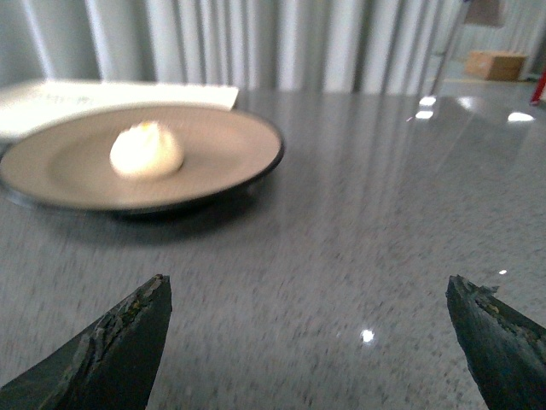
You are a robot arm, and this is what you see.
The camera sees point (209, 315) at a depth of 19 centimeters.
Going straight from point (511, 168) to point (346, 164) covers 19 centimeters.
In this photo, of point (56, 154) and point (346, 164), the one closer to the camera is point (56, 154).
The distance from the camera to point (332, 40) is 66 centimeters.
